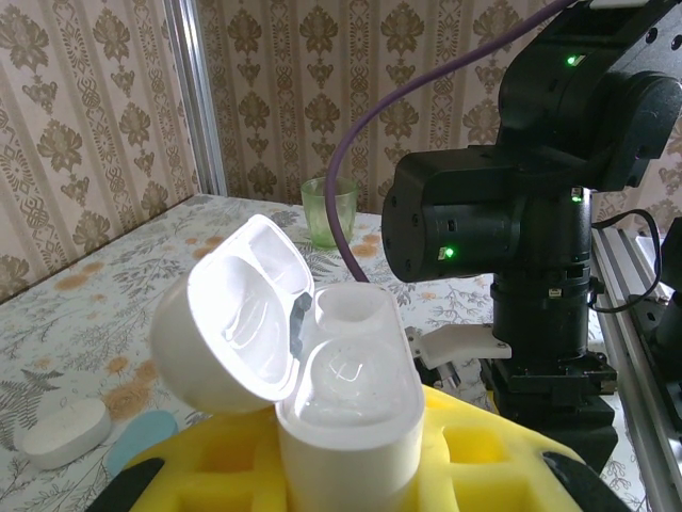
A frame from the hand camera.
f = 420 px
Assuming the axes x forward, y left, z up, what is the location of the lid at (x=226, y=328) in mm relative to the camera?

60, 17, -10

